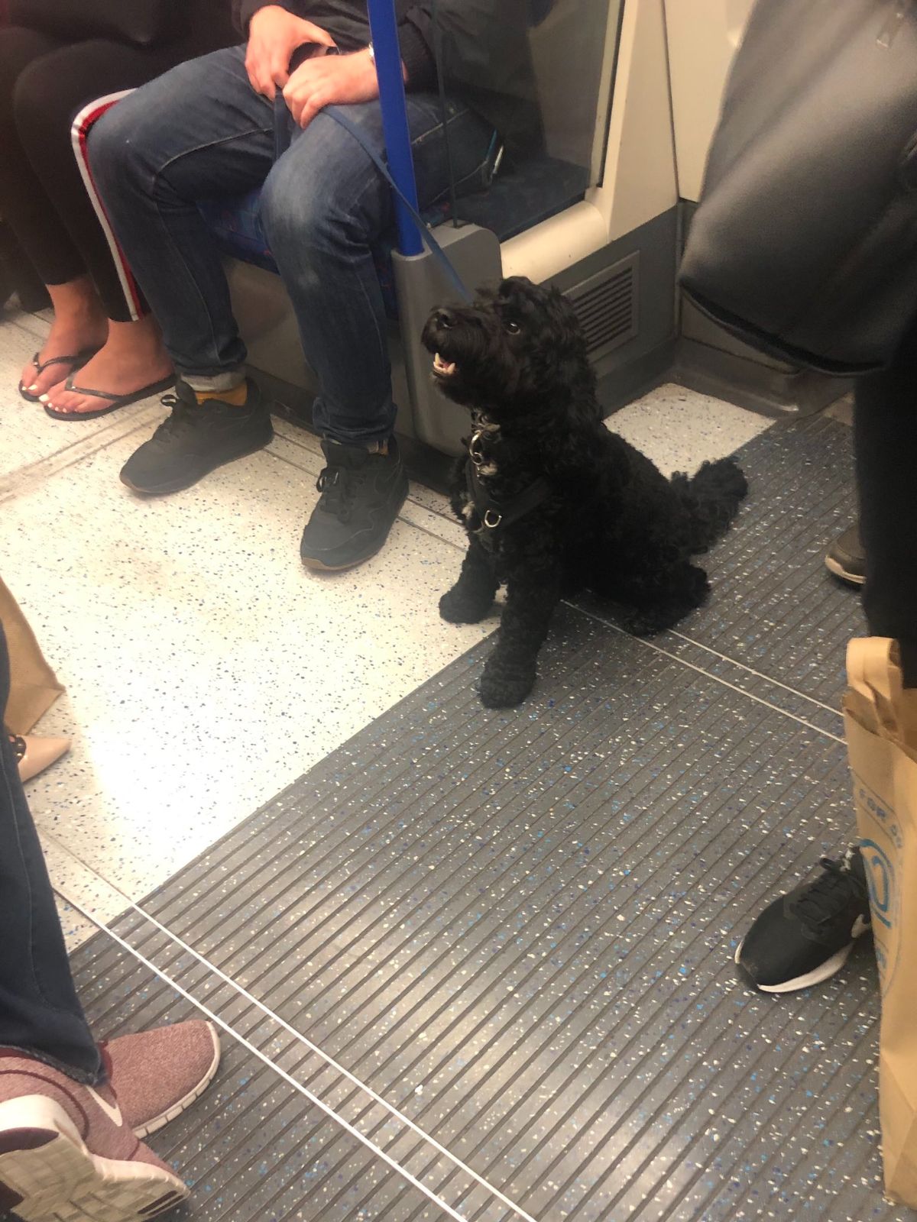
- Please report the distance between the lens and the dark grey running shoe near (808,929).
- approx. 1.80 m
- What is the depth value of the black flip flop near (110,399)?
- approx. 2.83 m
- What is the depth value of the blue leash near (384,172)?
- approx. 2.20 m
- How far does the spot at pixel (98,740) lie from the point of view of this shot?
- approx. 2.18 m
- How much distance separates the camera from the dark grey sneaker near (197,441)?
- approx. 2.62 m
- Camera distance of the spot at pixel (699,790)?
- approx. 2.02 m
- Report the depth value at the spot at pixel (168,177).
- approx. 2.38 m
